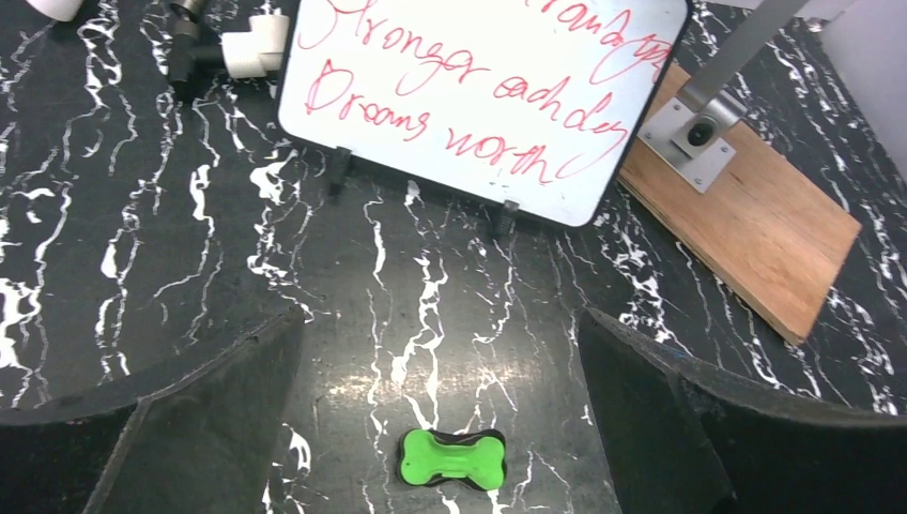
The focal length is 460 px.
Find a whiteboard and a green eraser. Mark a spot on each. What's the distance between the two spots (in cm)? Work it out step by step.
Whiteboard: pixel (482, 93), depth ≈ 38.1 cm
Green eraser: pixel (442, 455), depth ≈ 31.7 cm
Offset in the image plane ≈ 27.3 cm
Depth offset = 38.1 - 31.7 = 6.4 cm
Total distance = sqrt(offset in the image plane^2 + depth offset^2) = sqrt(27.3^2 + 6.4^2) = 28.0 cm
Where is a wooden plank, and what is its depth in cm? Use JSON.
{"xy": [766, 230], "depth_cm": 51.0}
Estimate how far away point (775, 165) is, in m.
0.56
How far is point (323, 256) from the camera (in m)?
0.38
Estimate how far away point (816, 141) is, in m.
0.63
